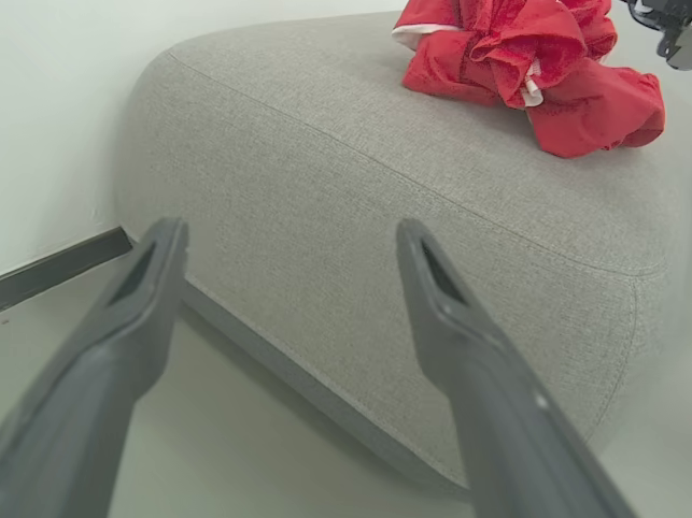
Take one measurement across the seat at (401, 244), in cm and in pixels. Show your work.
True span ≈ 55.6 cm
Endpoints: (112, 174), (679, 313)
Span in pixels = √((679 - 112)² + (313 - 174)²) = 584 px
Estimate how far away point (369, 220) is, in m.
0.428
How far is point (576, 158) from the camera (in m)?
0.452
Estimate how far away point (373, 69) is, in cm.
53.0
